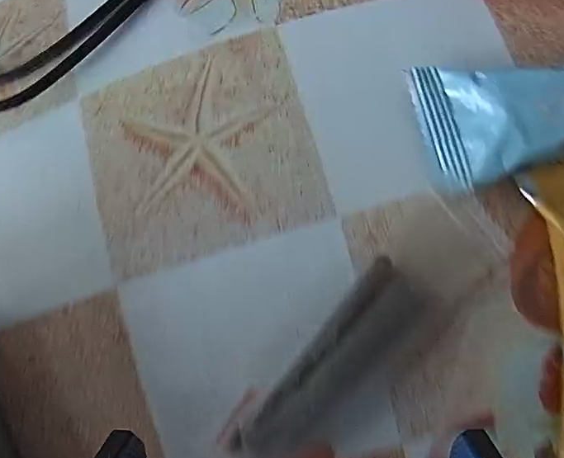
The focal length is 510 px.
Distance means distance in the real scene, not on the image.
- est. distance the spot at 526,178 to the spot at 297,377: 8.0 cm
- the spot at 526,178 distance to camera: 12.5 cm
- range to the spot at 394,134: 13.9 cm
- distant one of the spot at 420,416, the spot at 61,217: the spot at 61,217
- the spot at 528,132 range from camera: 12.2 cm
